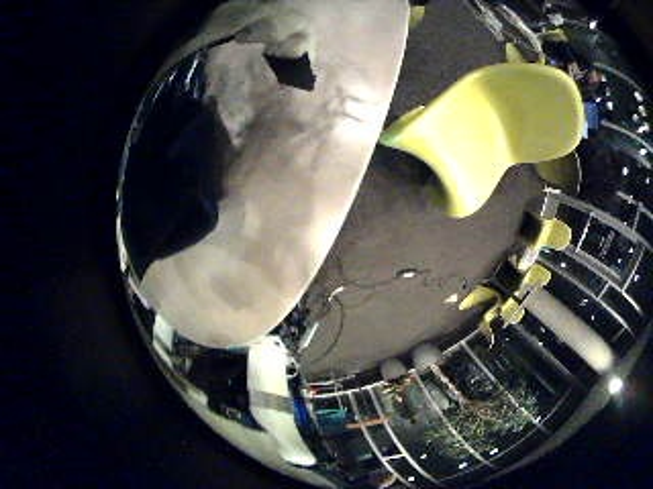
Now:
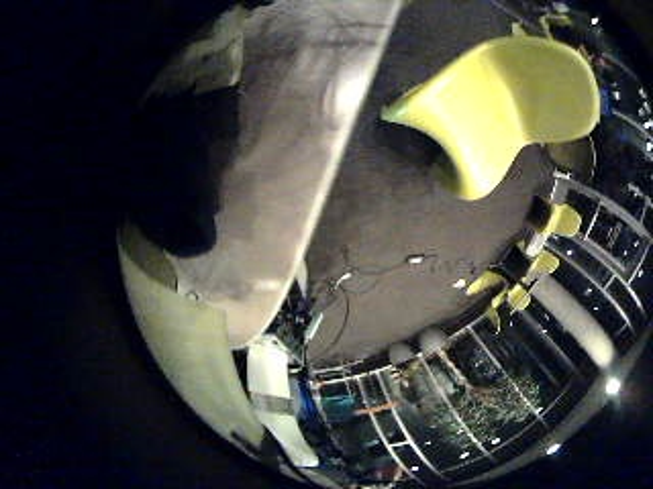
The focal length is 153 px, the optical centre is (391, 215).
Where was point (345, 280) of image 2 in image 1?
[339, 293]
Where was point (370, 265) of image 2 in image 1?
[363, 280]
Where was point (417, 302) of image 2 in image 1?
[410, 317]
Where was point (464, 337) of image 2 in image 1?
[458, 352]
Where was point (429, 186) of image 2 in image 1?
[422, 204]
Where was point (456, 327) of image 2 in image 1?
[449, 342]
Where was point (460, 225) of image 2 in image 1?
[451, 241]
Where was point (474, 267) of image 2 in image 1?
[466, 283]
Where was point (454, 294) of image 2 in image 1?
[446, 309]
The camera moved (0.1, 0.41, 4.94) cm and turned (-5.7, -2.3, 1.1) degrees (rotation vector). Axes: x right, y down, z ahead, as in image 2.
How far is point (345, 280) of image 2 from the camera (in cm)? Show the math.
In image 1: (339, 293)
Lens distortion: too large to triangulate
Estimated depth ≈ 112.4 cm
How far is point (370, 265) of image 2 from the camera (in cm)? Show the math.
In image 1: (363, 280)
Lens distortion: small
With the camera's turn undone = (363, 280) rotated by (5.7, 2.3, -1.1) degrees = (371, 263)
Shift in y = 263 - 265 = -2 px, too small to triangulate
Estimated depth ≈ 114.6 cm
